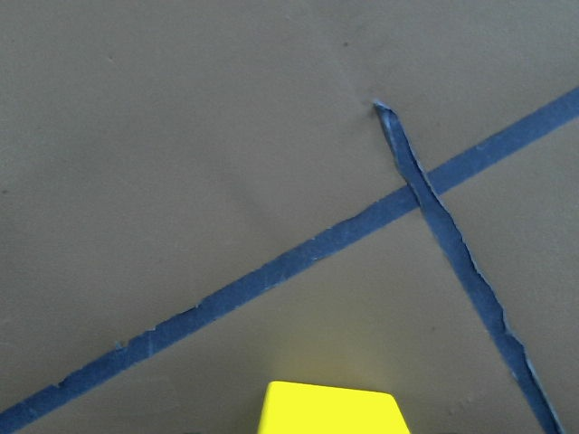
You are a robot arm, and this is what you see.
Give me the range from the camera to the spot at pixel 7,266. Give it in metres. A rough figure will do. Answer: 0.17 metres or so.
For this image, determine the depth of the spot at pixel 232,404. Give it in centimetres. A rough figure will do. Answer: 17 centimetres.
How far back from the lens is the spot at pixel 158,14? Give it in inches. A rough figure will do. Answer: 6 inches from the camera.
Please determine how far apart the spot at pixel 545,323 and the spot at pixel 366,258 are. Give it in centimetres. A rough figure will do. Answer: I'd say 7 centimetres.
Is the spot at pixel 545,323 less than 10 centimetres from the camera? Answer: Nope.
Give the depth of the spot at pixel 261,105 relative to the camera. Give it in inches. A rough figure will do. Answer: It's roughly 6 inches from the lens.
